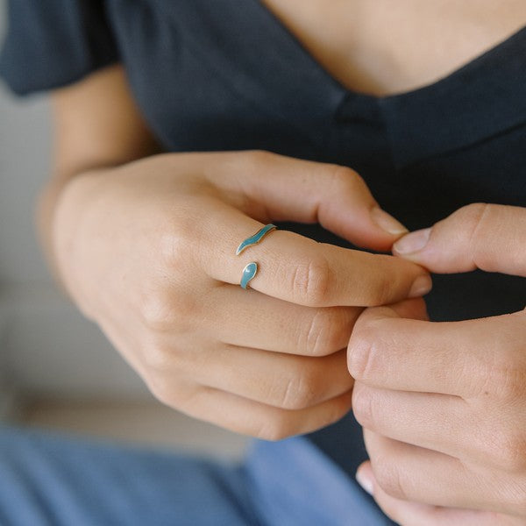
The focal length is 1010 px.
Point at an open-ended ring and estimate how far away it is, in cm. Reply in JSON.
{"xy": [252, 265], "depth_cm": 27.1}
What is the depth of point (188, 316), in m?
0.286
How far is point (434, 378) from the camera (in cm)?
25.9
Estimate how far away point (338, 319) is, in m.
0.283
